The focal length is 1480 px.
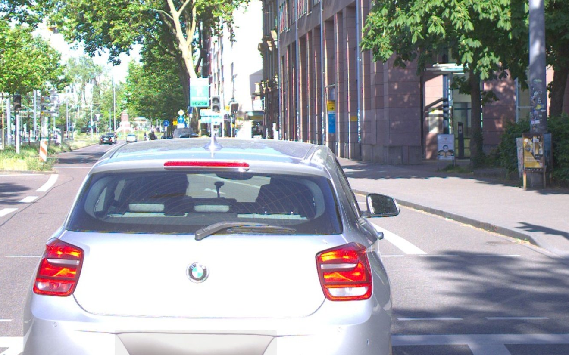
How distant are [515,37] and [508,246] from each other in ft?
58.8

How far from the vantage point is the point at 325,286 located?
646cm

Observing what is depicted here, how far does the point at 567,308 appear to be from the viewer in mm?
12608

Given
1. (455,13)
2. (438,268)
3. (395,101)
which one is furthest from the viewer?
(395,101)

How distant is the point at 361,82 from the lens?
7096 centimetres

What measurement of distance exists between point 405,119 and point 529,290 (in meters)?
44.0

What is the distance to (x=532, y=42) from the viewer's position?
133ft

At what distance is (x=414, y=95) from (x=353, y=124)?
16963 millimetres

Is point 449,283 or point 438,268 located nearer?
point 449,283

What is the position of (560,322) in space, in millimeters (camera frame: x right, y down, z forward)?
(2173, 1139, 11673)

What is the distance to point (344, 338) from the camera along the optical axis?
635 cm

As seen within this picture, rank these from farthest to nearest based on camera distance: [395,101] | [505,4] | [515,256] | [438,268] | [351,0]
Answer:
[351,0]
[395,101]
[505,4]
[515,256]
[438,268]

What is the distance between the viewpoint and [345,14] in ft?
253

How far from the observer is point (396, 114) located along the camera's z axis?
6173 centimetres

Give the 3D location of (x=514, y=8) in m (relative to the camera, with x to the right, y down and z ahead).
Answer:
(5.51, -4.04, 35.36)

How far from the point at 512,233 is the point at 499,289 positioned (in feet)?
25.1

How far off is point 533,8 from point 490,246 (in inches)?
683

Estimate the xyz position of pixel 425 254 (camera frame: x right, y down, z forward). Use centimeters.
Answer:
(171, 93, 1789)

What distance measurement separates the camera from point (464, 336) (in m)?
10.8

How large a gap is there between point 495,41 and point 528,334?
86.0 feet

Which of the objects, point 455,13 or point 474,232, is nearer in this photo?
point 474,232

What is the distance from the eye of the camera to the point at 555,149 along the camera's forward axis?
33278 millimetres

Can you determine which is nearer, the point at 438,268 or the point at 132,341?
the point at 132,341
